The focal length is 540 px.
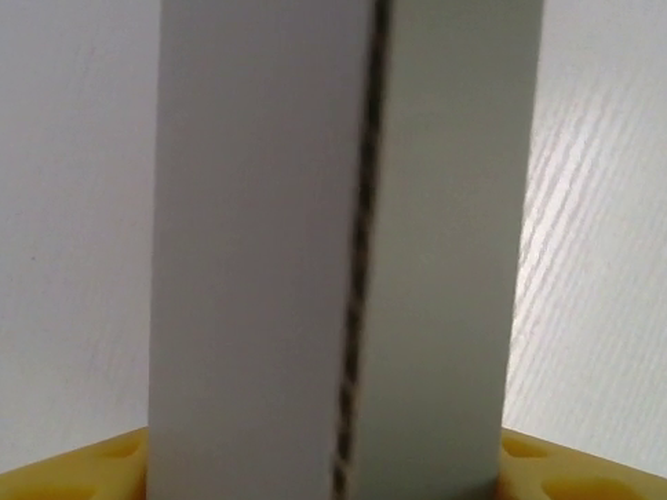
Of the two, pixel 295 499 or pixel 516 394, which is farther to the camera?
pixel 516 394

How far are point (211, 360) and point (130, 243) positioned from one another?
3.98 inches

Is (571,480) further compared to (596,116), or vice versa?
(596,116)

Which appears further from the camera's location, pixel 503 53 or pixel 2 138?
pixel 2 138

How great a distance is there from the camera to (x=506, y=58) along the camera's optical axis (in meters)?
0.062

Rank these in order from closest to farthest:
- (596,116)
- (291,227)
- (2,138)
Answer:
(291,227), (2,138), (596,116)

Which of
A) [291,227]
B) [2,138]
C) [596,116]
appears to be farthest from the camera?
[596,116]

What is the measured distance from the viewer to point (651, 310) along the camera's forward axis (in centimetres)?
18.7

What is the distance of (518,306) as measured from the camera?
0.179 m

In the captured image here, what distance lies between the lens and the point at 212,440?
0.222 ft

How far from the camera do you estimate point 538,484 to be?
0.070 m

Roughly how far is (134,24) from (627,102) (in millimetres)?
154

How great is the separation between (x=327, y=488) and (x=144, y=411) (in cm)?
11.9

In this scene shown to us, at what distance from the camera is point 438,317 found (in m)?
0.064

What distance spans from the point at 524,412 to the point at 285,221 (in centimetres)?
15.1

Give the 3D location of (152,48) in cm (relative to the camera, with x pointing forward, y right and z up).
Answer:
(15.3, -5.2, 5.8)

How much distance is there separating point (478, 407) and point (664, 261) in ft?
0.492

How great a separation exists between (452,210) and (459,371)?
0.020 m

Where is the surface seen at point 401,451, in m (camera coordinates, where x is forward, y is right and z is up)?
(0.063, 0.008, -0.023)

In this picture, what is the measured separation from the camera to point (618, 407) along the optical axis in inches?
7.42

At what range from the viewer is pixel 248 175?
0.064 meters

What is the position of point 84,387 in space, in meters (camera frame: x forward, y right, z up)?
(0.158, -0.075, -0.042)

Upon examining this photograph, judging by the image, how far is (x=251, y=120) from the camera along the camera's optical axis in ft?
0.206
